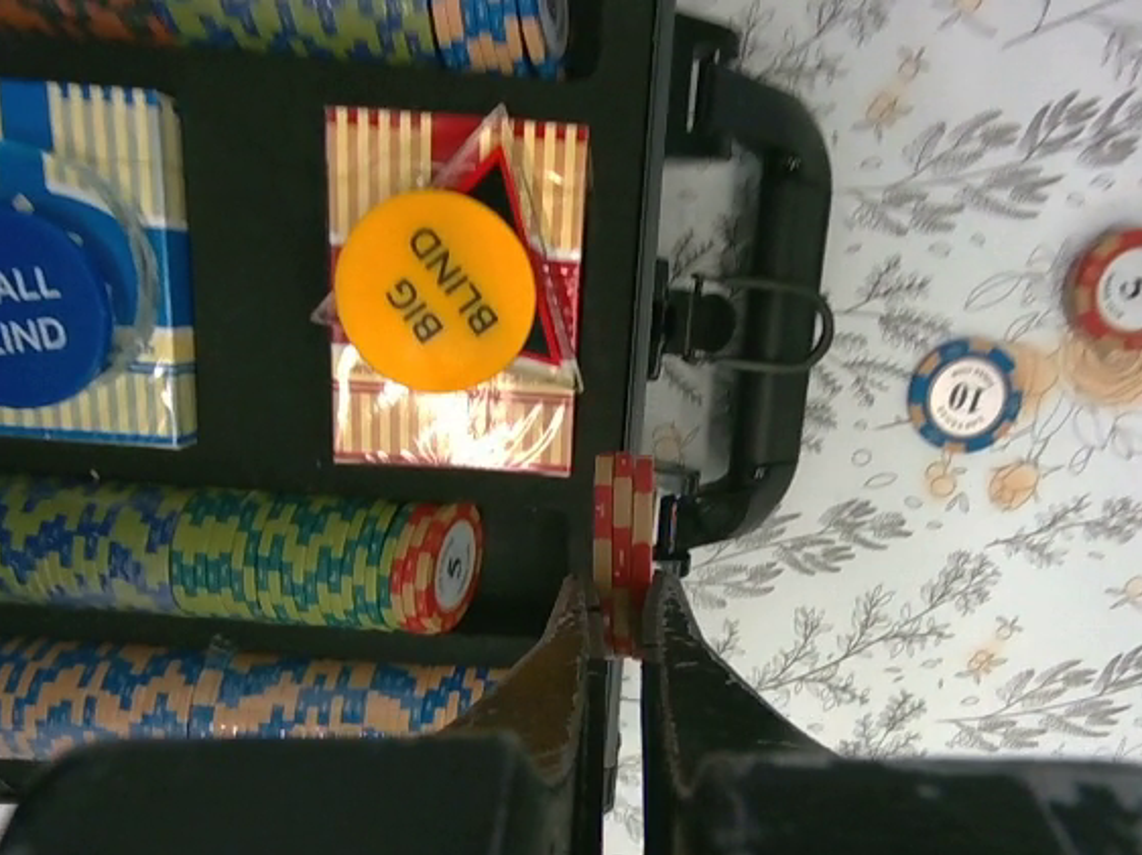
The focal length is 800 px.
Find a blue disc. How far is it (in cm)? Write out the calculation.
Pixel: (43, 295)
Edges: (45, 220), (45, 405)
Size in the image = 405 - 220 = 185 px
True size ≈ 4.5 cm
Depth = focal length · true size / size in the image = 800 · 4.5 / 185 = 19.5 cm
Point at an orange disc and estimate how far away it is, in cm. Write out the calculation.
Pixel: (435, 289)
Edges: (362, 218), (509, 364)
Size in the image = √((509 - 362)² + (364 - 218)²) = 207 px
True size ≈ 4.9 cm
Depth = focal length · true size / size in the image = 800 · 4.9 / 207 = 18.9 cm
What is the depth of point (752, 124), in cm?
22.2
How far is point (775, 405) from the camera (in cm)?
25.6
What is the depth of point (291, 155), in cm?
20.5
